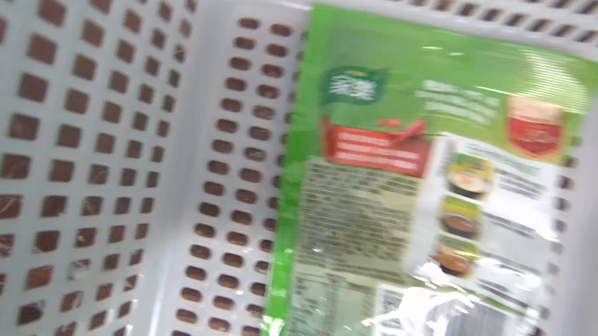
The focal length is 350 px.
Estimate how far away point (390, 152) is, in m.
0.151
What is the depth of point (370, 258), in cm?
14.8
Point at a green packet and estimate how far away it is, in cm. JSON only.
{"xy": [436, 120], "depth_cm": 15.2}
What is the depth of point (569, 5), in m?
0.136
